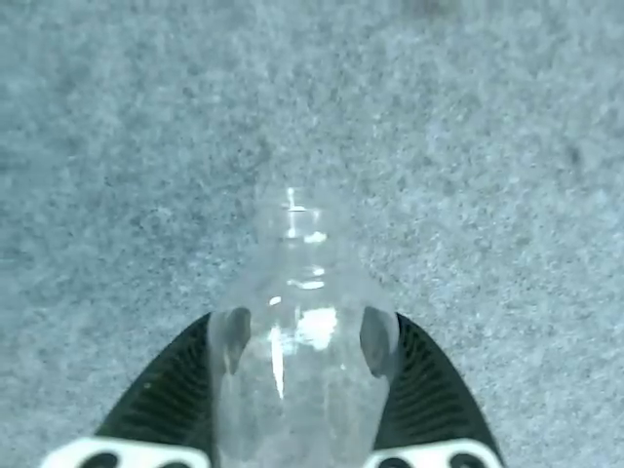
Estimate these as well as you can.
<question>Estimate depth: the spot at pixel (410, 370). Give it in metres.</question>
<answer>around 0.099 m</answer>
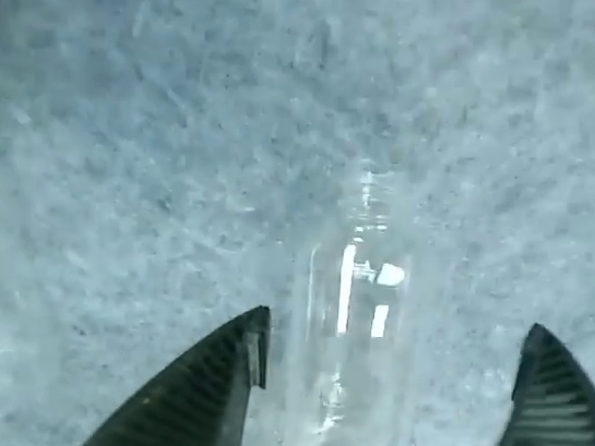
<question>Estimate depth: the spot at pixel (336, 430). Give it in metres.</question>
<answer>around 0.188 m</answer>
